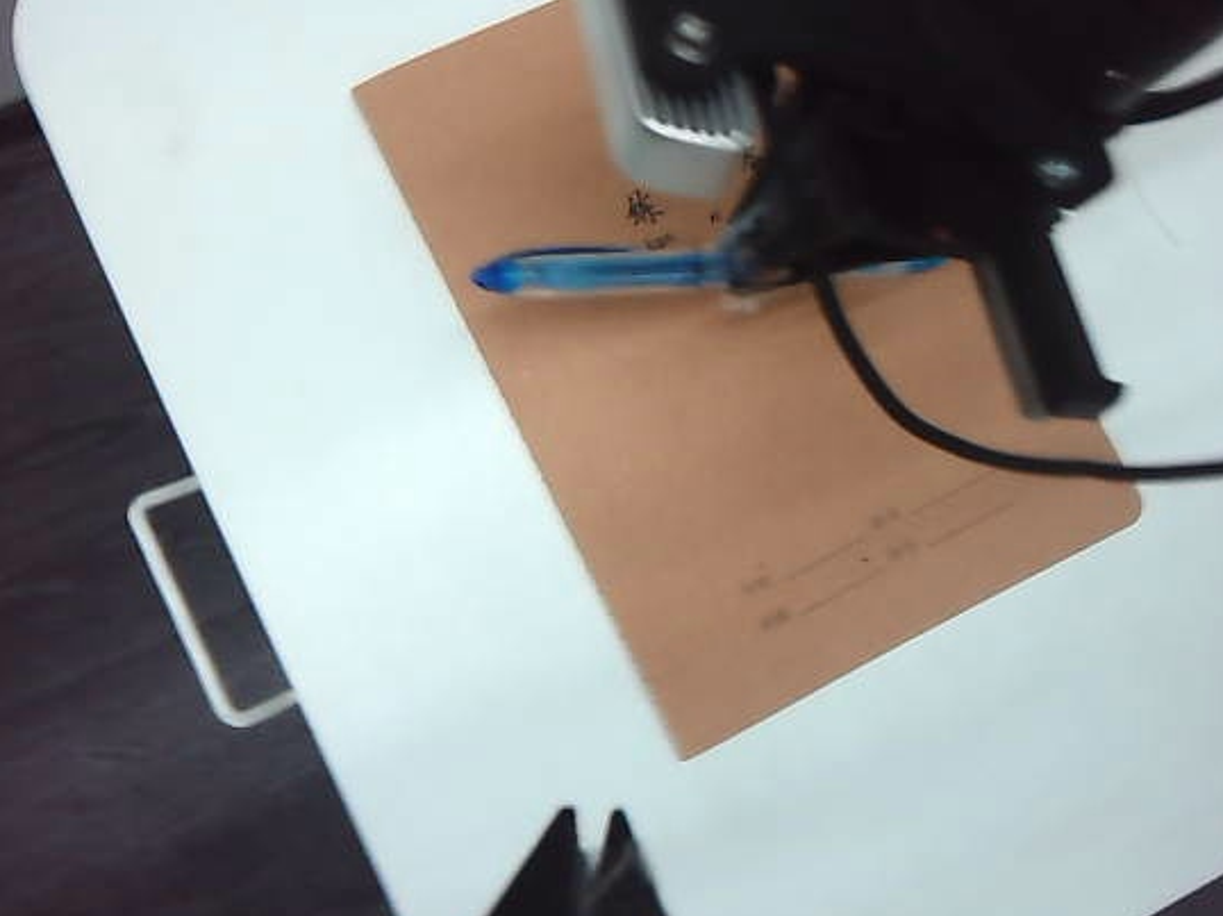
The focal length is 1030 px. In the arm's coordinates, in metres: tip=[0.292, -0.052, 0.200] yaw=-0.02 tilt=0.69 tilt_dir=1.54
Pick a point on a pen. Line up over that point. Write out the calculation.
Pen: pixel (569, 269)
Spot straight below the gripper: (651, 690)
Error right in the image: about -0.025 m
Error up in the image: about 0.123 m
Image right, in the arm's axes = (cos(yaw), sin(yaw)) = (cos(-0.02), sin(-0.02)) = (1.000, -0.020)
Image up, in the arm's axes = (-sin(yaw), cos(yaw)) = (0.020, 1.000)
Move = error right * image right + error up * image up = -0.025 * (1.000, -0.020) + 0.123 * (0.020, 1.000) = (-0.023, 0.123) m
Target = tip + move = (0.292, -0.052) + (-0.023, 0.123) = (0.269, 0.071) m
Length of the move = sqrt((-0.023)^2 + 0.123^2) = 0.125 m
Lined up to begin with (within 0.02 m)? 0.125 >= 0.02, so no
